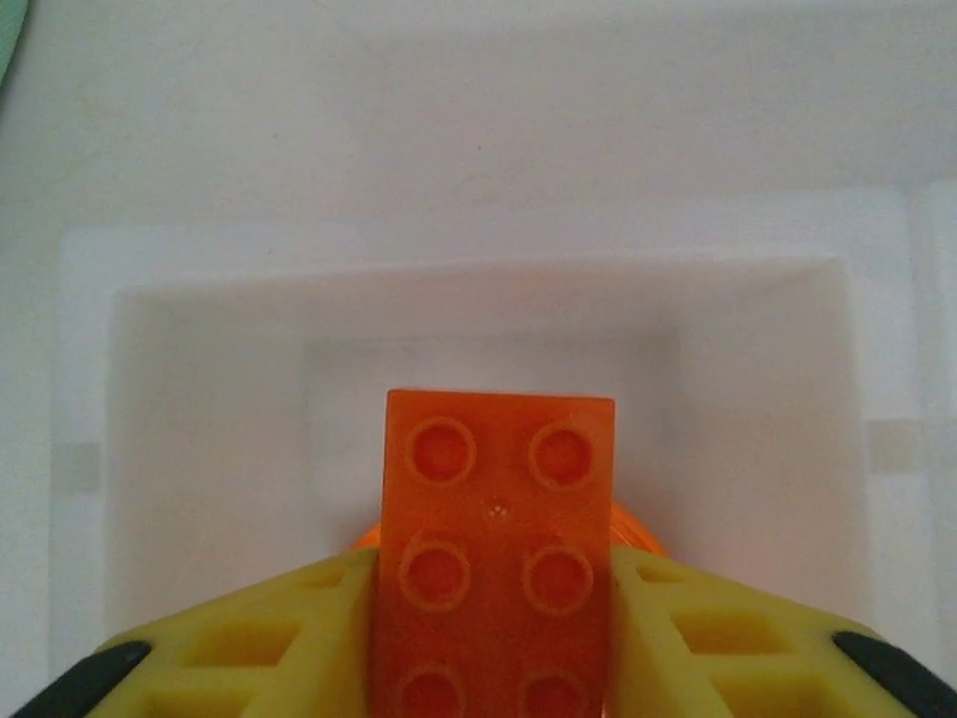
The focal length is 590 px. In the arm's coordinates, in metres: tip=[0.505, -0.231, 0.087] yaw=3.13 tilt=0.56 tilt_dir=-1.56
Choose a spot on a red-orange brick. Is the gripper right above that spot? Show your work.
Red-orange brick: pixel (498, 509)
Where the gripper would land: (488, 577)
Gap right in the picture ≈ 0.002 m
Gap up in the picture ≈ 0.013 m
Picture right, in the arm's axes = (cos(yaw), sin(yaw)) = (cos(3.13), sin(3.13)) = (-1.000, 0.012)
Picture up, in the arm's axes = (-sin(yaw), cos(yaw)) = (-0.012, -1.000)
Move = gap right · picture right + gap up · picture up = 0.002 · (-1.000, 0.012) + 0.013 · (-0.012, -1.000) = (-0.002, -0.013) m
New position = tip + move = (0.505, -0.231) + (-0.002, -0.013) = (0.503, -0.244) m
Length of the move = √((-0.002)² + (-0.013)²) = 0.013 m
Lined up (within 0.02 m)? 0.013 < 0.02, so yes
